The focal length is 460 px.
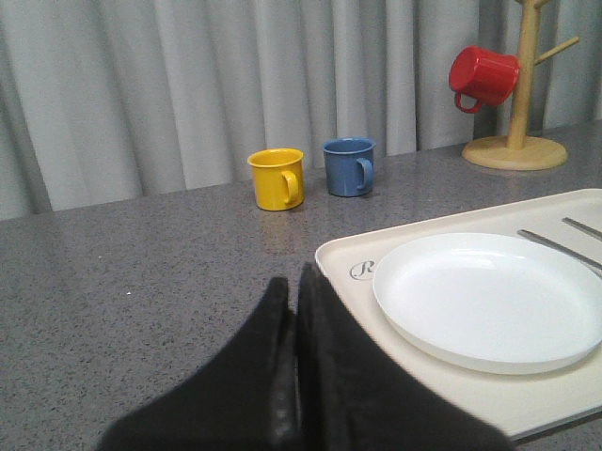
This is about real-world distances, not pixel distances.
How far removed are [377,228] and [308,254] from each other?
0.318 feet

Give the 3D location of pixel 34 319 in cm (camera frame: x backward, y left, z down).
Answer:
(-44.1, 25.4, 10.9)

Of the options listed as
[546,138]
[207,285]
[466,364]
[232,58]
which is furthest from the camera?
[546,138]

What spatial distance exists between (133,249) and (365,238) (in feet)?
0.924

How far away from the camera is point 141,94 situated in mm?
693

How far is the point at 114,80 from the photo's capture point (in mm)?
669

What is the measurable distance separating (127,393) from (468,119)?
2.306 feet

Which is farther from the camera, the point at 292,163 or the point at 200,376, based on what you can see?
the point at 292,163

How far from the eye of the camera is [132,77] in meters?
0.681

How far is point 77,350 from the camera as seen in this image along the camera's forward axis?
39.2 centimetres

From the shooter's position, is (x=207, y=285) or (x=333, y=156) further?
(x=333, y=156)

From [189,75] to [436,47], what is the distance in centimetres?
40.6

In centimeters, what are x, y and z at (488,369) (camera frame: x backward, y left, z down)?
(-32.1, -12.9, 11.4)

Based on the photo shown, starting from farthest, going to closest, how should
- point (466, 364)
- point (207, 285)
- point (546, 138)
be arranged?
point (546, 138) → point (207, 285) → point (466, 364)

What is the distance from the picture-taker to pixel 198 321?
1.359 ft

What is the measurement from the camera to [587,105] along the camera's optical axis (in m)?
0.872

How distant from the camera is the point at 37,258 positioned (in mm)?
563

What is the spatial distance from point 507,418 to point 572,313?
4.84 inches

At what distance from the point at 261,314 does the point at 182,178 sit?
0.679m

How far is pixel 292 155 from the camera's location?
65.2 cm

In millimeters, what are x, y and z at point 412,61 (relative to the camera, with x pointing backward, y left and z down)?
(-761, -182, -235)

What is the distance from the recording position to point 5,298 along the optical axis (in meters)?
0.483

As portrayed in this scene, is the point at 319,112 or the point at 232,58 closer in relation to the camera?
the point at 232,58
